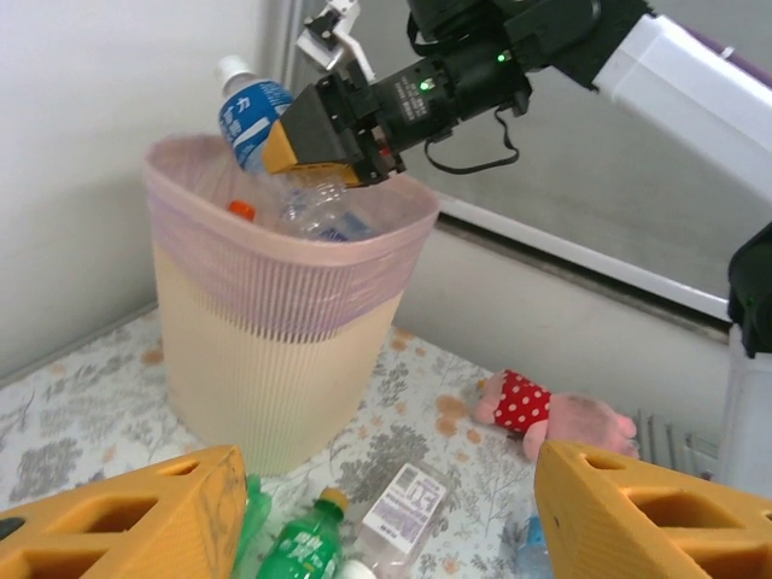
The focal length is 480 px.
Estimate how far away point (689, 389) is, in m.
0.774
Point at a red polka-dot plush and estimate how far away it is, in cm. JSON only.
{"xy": [524, 407], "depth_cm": 63.0}
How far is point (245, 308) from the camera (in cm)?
38.9
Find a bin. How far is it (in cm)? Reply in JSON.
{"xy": [278, 320], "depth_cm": 38.9}
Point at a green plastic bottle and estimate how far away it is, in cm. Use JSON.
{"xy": [306, 551], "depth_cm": 39.6}
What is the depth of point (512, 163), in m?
0.744
